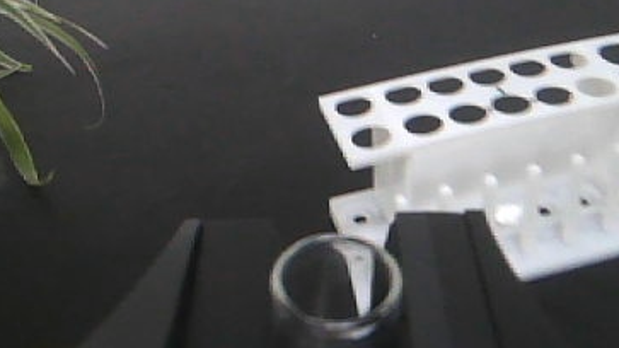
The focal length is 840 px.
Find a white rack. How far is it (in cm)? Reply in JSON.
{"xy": [515, 137], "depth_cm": 49.1}
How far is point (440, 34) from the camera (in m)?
0.769
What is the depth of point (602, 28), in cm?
76.0
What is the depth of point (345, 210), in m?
0.555
